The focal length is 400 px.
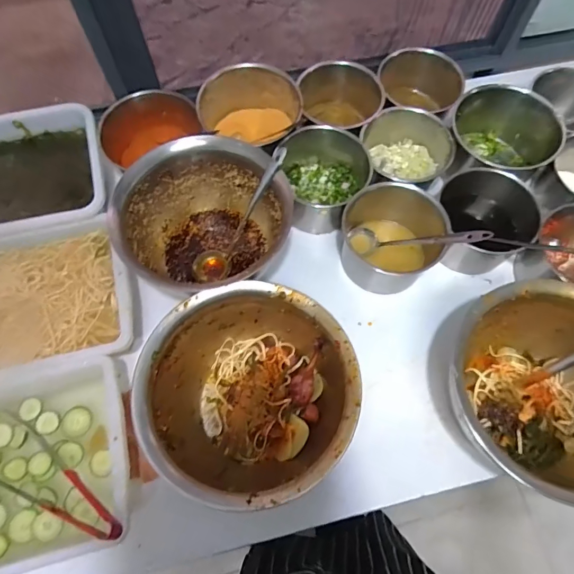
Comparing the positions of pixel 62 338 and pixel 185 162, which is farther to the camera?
pixel 185 162

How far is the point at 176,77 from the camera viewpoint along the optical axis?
236.4 cm

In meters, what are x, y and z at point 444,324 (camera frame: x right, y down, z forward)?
(0.269, 0.064, 0.691)

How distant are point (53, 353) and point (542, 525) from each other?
4.645 feet

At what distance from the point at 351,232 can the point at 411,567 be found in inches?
21.49

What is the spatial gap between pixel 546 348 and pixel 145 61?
2.859ft

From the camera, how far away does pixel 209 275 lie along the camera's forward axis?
73.7 cm

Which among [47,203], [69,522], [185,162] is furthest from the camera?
[47,203]

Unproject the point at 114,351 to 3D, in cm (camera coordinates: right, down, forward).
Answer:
(-26.4, 9.8, 61.7)

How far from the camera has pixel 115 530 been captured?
19.56 inches

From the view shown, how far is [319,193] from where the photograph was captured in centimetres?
81.4

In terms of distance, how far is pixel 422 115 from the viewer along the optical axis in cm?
76.9

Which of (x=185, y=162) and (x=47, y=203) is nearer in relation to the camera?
(x=185, y=162)

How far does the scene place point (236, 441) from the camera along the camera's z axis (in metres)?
0.61

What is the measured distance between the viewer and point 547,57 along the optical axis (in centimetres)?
95.0

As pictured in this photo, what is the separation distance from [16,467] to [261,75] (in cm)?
79.5

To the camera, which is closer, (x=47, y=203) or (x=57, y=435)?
(x=57, y=435)

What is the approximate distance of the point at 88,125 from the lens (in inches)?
28.65

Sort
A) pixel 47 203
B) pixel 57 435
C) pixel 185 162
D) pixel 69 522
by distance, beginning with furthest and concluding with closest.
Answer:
pixel 47 203, pixel 185 162, pixel 57 435, pixel 69 522

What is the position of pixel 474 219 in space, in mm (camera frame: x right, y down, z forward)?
(358, -129, 770)

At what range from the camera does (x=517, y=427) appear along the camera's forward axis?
0.62 m

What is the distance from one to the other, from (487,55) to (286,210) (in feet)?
2.21

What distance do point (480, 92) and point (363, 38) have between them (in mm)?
2013
